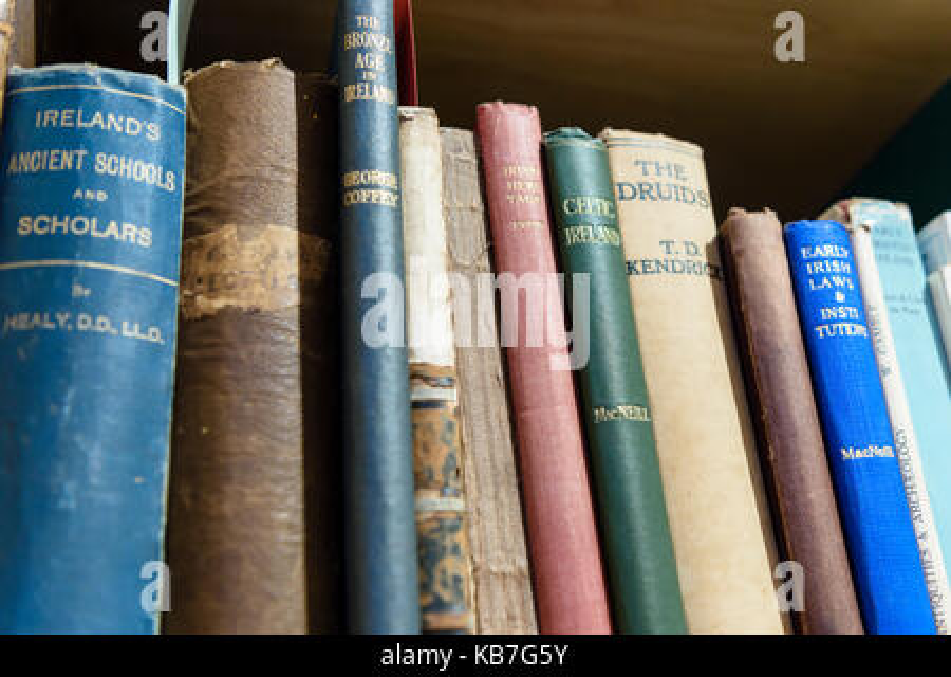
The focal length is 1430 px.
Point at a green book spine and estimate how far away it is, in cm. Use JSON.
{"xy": [613, 392], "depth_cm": 54.6}
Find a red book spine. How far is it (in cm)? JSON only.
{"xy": [542, 379], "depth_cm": 54.5}
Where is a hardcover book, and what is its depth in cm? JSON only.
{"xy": [258, 360], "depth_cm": 51.7}
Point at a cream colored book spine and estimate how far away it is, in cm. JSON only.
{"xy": [434, 379], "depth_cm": 52.5}
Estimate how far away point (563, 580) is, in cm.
52.0
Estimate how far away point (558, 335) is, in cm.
55.4
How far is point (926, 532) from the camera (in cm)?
57.7
